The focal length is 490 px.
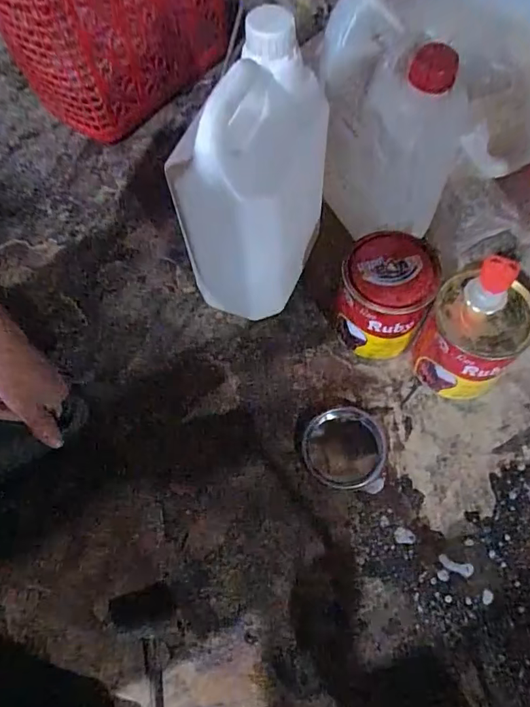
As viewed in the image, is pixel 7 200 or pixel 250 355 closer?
pixel 250 355

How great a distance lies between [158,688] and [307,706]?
0.517 feet

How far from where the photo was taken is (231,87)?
467 mm

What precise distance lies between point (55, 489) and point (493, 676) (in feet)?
1.694

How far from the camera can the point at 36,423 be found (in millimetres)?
559

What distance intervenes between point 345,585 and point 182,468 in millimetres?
236

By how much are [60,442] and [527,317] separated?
549mm

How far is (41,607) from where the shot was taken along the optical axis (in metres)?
0.510

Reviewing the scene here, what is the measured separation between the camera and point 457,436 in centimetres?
58.5

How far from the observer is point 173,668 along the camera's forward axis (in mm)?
484

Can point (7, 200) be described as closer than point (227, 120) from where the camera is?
No

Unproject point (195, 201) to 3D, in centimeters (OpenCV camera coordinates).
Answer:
(-7.0, -15.2, 51.7)

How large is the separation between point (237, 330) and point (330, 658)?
414 millimetres

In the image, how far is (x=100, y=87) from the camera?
0.820 m

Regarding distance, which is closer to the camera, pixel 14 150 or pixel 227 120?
pixel 227 120

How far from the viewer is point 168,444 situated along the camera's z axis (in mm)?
602

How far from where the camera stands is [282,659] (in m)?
0.482

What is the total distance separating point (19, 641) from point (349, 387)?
0.471 metres

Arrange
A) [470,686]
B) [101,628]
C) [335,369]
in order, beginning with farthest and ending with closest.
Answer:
[335,369] → [101,628] → [470,686]

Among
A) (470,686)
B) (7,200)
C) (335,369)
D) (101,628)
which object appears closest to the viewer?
(470,686)

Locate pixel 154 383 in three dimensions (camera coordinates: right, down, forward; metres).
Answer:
(-0.147, 0.043, 0.650)

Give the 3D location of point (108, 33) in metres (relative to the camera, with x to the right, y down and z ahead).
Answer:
(-0.216, -0.440, 0.739)

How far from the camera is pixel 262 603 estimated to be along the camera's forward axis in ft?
1.677
